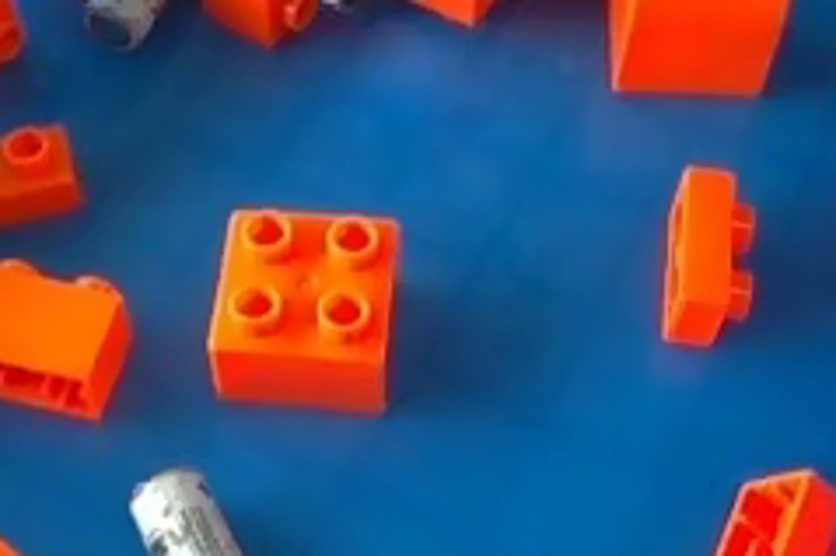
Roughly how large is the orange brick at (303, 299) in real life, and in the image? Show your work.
Actual size ≈ 3.3 cm
Endpoints: (295, 404), (311, 216)
Size in pixels = √((311 − 295)² + (404 − 216)²) = 189 px
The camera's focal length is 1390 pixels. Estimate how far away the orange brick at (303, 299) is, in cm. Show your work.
Depth = focal length × actual size ÷ size in pixels = 1390 × 3.3 ÷ 189 = 24.3 cm
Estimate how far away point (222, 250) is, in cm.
26.1
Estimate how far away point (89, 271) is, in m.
0.260
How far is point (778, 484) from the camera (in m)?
0.220
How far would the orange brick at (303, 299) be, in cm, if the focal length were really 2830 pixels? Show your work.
Depth = focal length × actual size ÷ size in pixels = 2830 × 3.3 ÷ 189 = 49.4 cm
